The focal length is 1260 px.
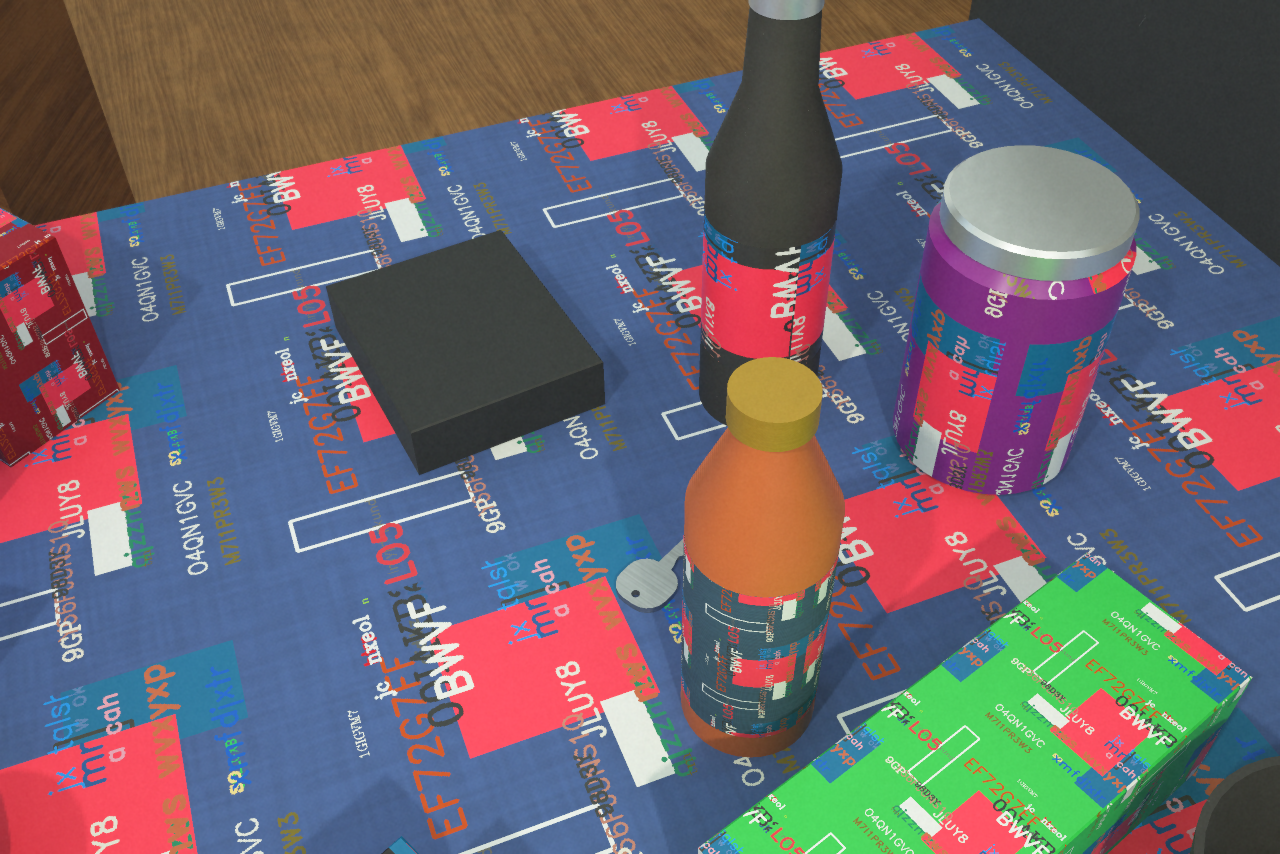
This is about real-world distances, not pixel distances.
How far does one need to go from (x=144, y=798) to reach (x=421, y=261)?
1.016 feet

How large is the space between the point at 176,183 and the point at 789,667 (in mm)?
2188

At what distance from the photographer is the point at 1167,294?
27.69 inches

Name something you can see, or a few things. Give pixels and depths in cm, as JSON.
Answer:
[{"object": "box", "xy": [465, 349], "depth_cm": 63.2}, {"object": "jar", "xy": [1012, 316], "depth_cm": 51.8}]

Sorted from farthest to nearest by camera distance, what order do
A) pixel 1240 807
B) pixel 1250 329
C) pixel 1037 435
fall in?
pixel 1250 329 > pixel 1037 435 > pixel 1240 807

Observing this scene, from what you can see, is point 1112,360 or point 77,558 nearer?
point 77,558

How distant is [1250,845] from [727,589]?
20.1cm

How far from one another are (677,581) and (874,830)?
175 mm

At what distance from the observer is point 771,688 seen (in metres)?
0.470

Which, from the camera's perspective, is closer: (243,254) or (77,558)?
(77,558)

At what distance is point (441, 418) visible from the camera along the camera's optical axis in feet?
1.963

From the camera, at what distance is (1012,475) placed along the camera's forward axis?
584 mm

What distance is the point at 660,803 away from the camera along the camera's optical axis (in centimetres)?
49.2

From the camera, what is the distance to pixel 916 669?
1.750 feet

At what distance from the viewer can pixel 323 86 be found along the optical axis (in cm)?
260.9

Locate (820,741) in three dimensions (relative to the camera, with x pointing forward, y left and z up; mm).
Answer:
(510, -73, -127)

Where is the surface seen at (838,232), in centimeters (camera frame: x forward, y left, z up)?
(74.7, -11.7, 11.5)

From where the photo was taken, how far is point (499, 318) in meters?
0.649
